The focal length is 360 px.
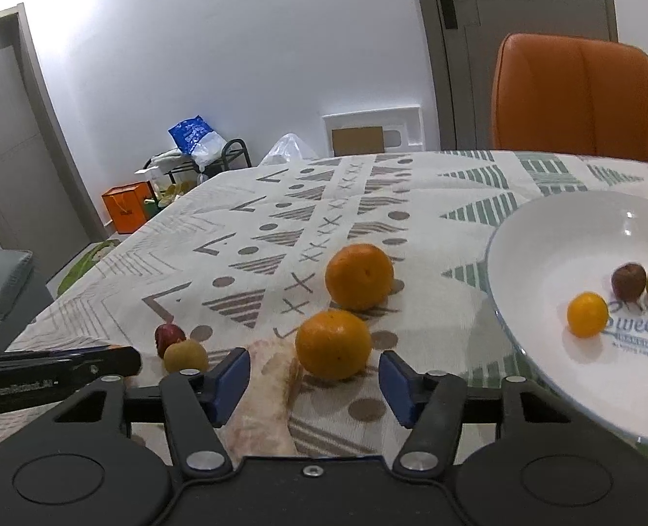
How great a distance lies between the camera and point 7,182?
1.697 metres

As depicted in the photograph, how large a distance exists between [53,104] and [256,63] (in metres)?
1.608

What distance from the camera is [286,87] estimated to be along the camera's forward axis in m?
1.591

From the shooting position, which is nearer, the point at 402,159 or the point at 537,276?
the point at 537,276

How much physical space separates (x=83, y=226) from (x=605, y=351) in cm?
299.3

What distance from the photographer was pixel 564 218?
0.211 meters

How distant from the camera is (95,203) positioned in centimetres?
233.9

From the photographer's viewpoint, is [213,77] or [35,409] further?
[213,77]

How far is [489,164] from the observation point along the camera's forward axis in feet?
1.204

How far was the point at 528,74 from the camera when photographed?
0.499 meters

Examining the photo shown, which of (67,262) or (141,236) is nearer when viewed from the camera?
(141,236)

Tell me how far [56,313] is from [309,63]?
155.0 cm

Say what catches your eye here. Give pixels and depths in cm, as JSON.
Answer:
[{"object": "white plate", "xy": [547, 220], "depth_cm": 21.2}, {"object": "small orange fruit", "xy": [587, 314], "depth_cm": 15.3}, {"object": "orange chair", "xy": [586, 94], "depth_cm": 50.1}]

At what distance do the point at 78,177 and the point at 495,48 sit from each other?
2691mm

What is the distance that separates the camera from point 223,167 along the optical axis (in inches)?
72.66

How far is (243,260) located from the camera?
0.299 m

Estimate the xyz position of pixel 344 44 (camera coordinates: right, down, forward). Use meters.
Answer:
(0.096, -0.964, 1.394)

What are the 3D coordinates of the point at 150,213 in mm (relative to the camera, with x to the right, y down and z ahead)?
(-1095, -318, 2114)
